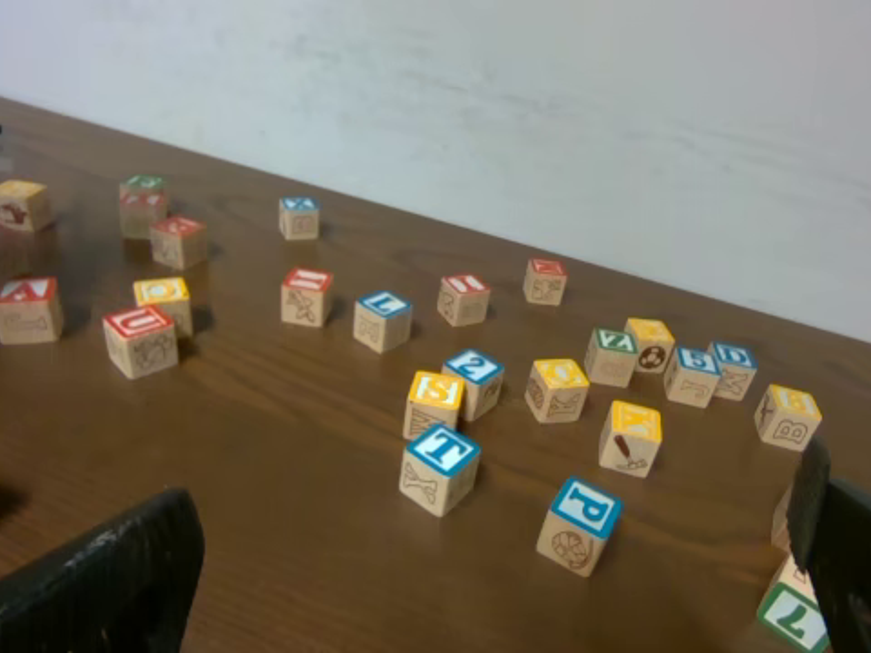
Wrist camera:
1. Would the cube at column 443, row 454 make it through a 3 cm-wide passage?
no
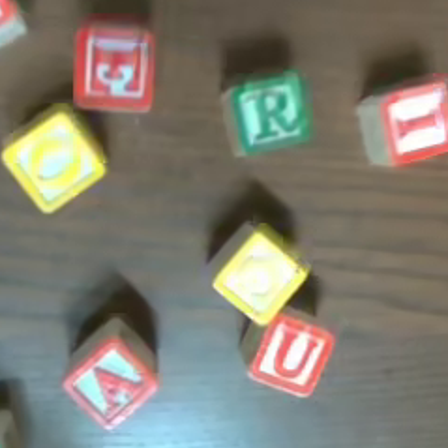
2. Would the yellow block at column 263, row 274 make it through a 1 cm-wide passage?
no
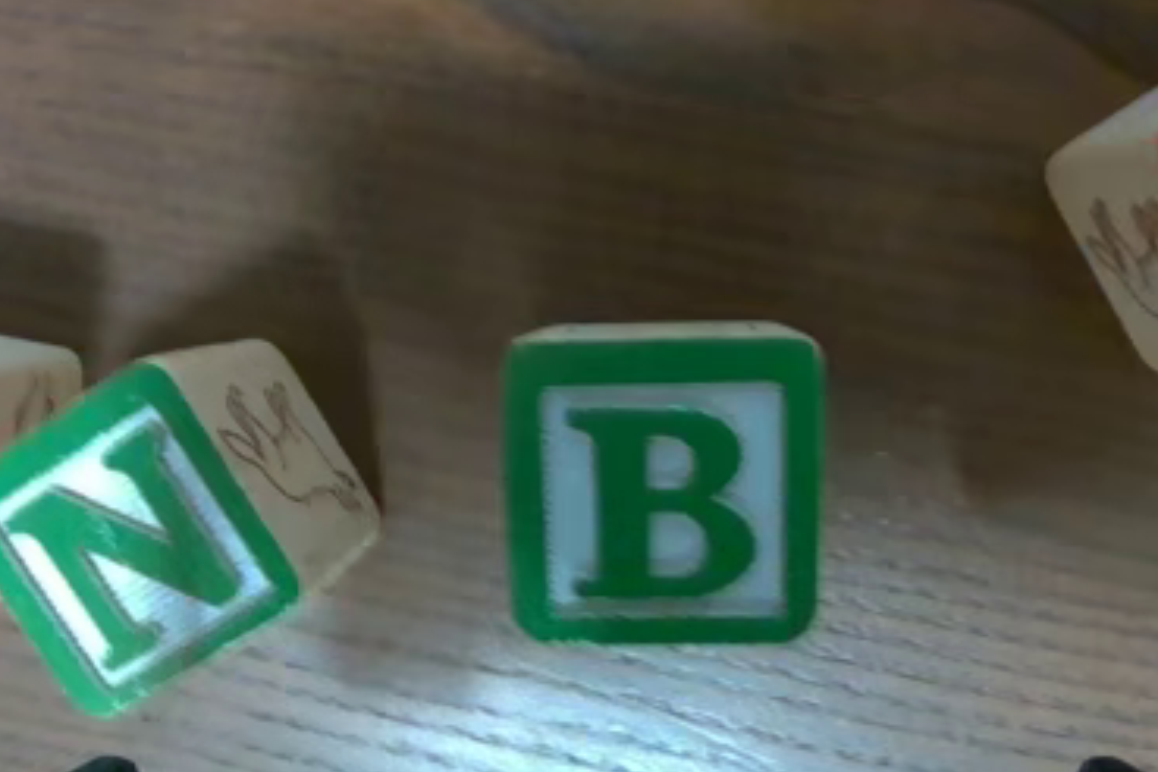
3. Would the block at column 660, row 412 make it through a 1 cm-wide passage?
no
